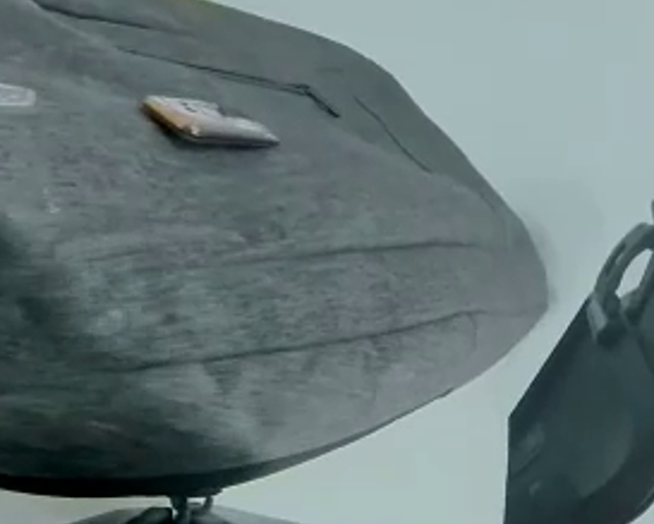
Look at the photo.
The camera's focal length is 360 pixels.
the bag at pixel 116,247 depth	0.103 meters
the spot at pixel 245,465 camera distance	0.086 meters
range to the spot at pixel 283,123	0.230 meters
the spot at pixel 317,5 observed depth	0.602 meters
the spot at pixel 68,63 camera distance	0.138 meters
depth at the spot at pixel 257,8	0.588 meters
